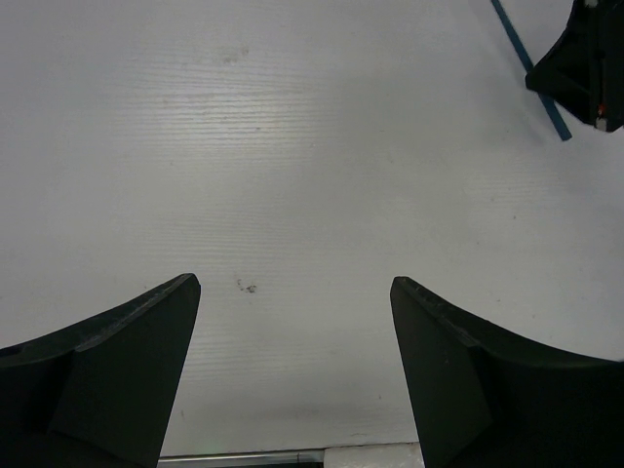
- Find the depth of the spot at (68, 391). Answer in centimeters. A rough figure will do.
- 7 cm
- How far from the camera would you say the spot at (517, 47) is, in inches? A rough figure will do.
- 13 in
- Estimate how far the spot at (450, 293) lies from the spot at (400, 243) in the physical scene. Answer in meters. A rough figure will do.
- 0.06 m
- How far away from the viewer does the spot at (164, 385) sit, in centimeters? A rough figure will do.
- 12 cm
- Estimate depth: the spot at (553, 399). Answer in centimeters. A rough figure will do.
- 5 cm
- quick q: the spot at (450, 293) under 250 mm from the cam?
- No
